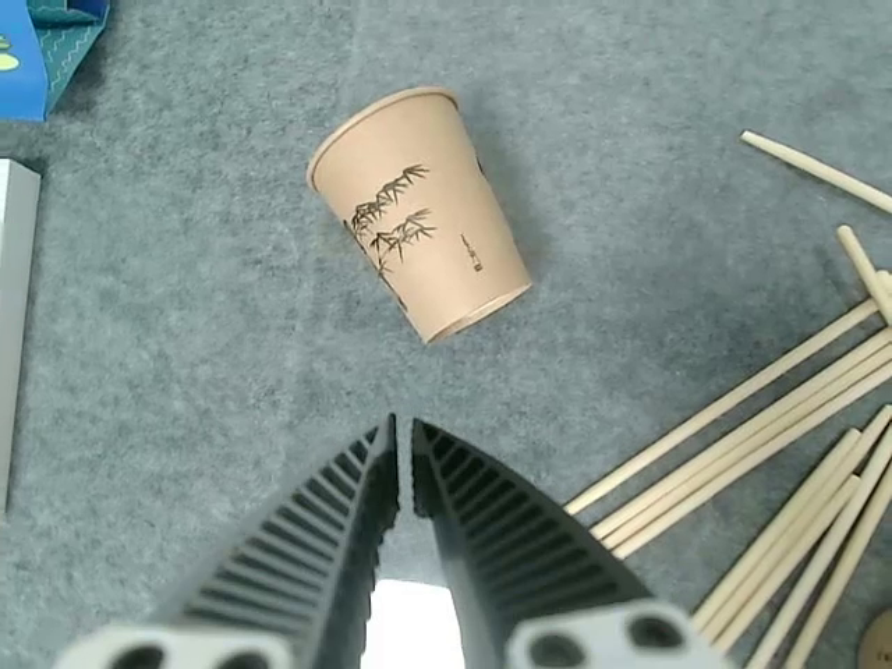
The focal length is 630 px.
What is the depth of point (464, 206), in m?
0.247
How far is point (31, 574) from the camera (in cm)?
31.2
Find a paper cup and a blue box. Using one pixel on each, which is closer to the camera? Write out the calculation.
Paper cup: pixel (418, 209), depth ≈ 24.4 cm
Blue box: pixel (36, 48), depth ≈ 31.1 cm
Depths: 24.4 < 31.1
Closer to the camera: paper cup
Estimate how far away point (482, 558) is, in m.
0.090
